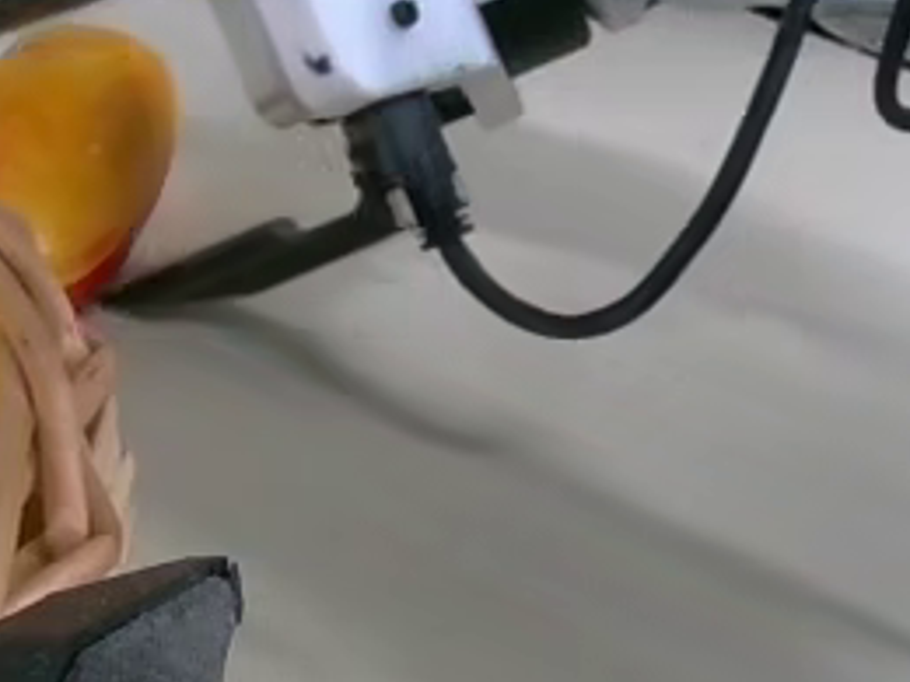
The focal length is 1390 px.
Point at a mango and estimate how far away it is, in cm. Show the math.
Location: (68, 124)
Endpoints: (6, 52), (148, 216)
Apparent size = √((148 - 6)² + (216 - 52)²) = 217 px
Actual size ≈ 5.1 cm
Depth = focal length × actual size / apparent size = 1390 × 5.1 / 217 = 32.7 cm
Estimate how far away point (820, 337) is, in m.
0.43
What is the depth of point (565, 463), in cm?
34.3
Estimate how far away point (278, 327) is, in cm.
35.0
